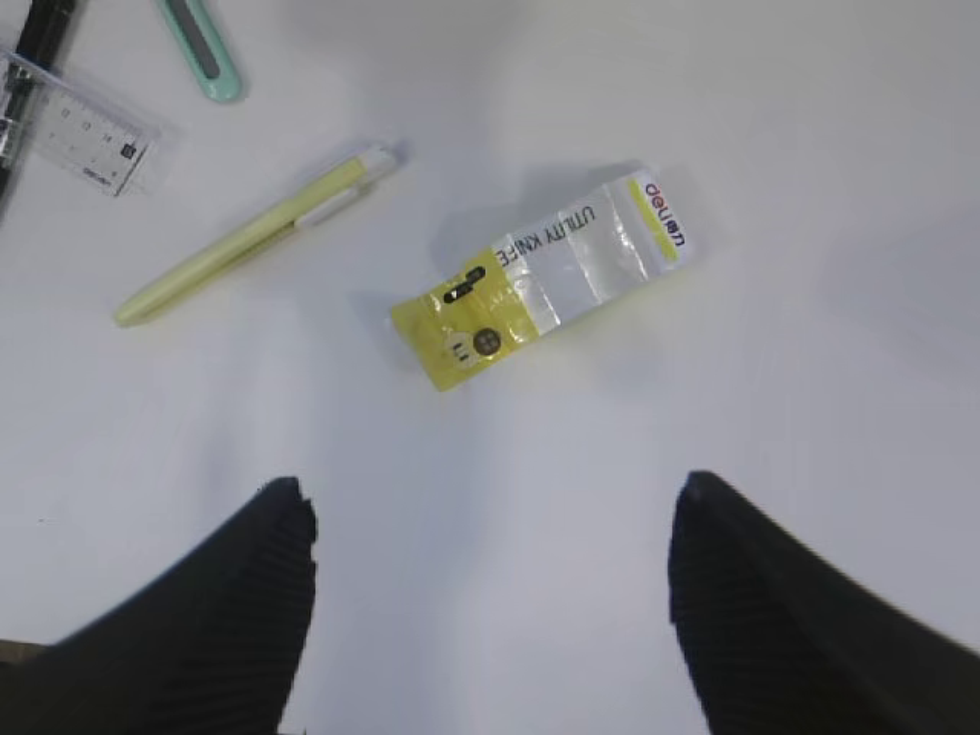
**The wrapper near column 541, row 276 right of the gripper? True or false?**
True

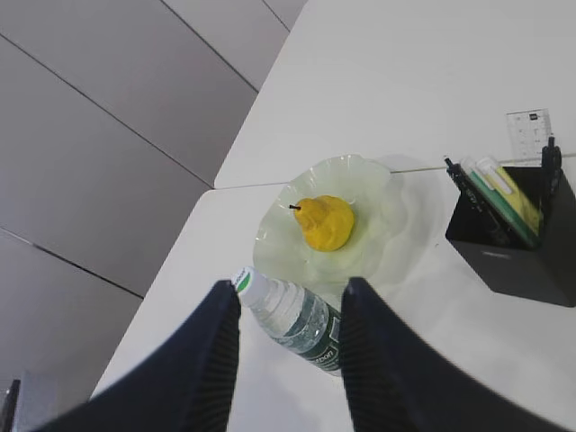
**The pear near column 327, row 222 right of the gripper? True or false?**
True

